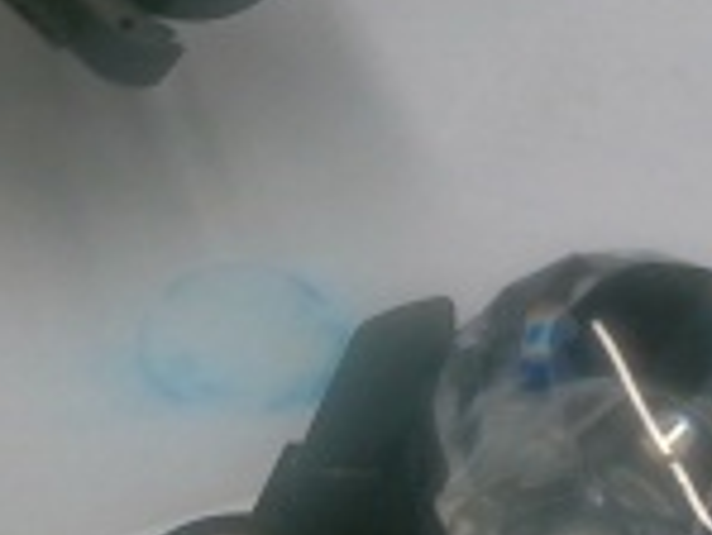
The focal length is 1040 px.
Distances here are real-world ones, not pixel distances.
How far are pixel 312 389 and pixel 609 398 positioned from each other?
0.552 ft

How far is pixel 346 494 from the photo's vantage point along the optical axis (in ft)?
0.249

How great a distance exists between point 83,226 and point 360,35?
10.8cm

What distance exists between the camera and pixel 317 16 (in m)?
0.337

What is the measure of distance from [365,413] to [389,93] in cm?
23.8

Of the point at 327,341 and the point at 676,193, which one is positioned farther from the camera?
the point at 676,193

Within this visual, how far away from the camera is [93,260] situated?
0.882 feet

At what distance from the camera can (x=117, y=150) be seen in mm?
296

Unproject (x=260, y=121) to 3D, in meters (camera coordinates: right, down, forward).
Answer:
(-0.025, -0.040, 0.304)

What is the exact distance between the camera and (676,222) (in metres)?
0.282

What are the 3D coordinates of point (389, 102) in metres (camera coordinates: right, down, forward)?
(0.011, -0.048, 0.312)

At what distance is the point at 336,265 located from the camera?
0.883 feet

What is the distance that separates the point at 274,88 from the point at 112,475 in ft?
0.432

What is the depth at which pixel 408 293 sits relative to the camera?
26.2cm

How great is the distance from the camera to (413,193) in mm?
287

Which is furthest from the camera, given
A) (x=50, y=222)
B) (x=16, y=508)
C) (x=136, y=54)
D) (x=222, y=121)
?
(x=222, y=121)

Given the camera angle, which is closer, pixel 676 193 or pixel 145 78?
pixel 145 78

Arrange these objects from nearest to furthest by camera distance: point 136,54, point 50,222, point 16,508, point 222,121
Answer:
point 16,508 < point 136,54 < point 50,222 < point 222,121

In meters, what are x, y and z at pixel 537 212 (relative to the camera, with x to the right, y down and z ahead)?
(0.050, -0.015, 0.283)

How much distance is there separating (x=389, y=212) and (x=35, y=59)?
113 mm

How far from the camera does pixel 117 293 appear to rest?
262 millimetres

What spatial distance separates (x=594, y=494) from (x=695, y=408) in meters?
0.010

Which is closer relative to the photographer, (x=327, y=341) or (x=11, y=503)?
(x=11, y=503)
